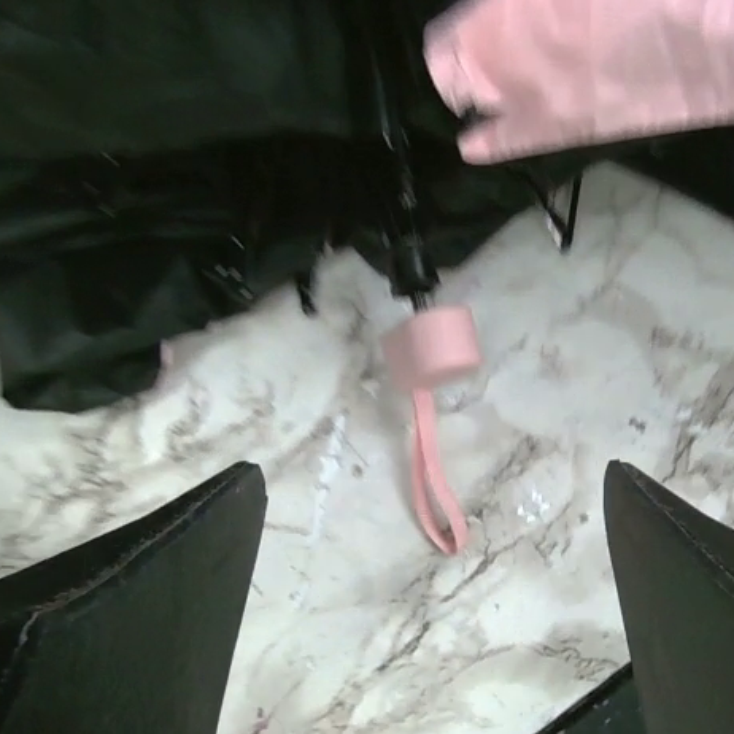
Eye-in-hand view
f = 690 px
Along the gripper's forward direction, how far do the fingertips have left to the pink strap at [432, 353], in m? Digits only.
0.092
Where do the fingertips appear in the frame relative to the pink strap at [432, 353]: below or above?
below
